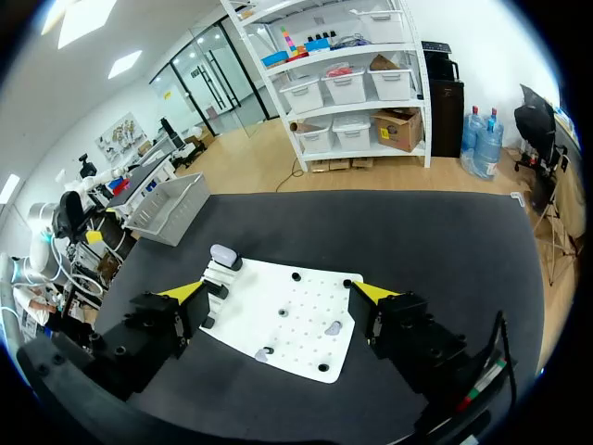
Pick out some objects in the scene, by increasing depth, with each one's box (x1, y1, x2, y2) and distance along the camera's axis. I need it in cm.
1. white perforated board: [201, 259, 362, 383], 25.0 cm
2. gray plastic basket: [127, 173, 210, 247], 66.1 cm
3. white storage bin: [367, 69, 411, 100], 91.9 cm
4. white storage bin: [322, 68, 366, 105], 106.5 cm
5. white metal shelf: [286, 91, 424, 121], 107.9 cm
6. cardboard box: [372, 108, 423, 152], 114.8 cm
7. white storage bin: [280, 76, 323, 113], 121.9 cm
8. white storage bin: [333, 115, 371, 151], 134.8 cm
9. white metal shelf: [302, 127, 425, 161], 139.5 cm
10. white storage bin: [296, 117, 335, 154], 155.9 cm
11. cardboard box: [352, 158, 373, 168], 158.1 cm
12. cardboard box: [330, 159, 350, 171], 166.1 cm
13. cardboard box: [310, 159, 330, 172], 175.7 cm

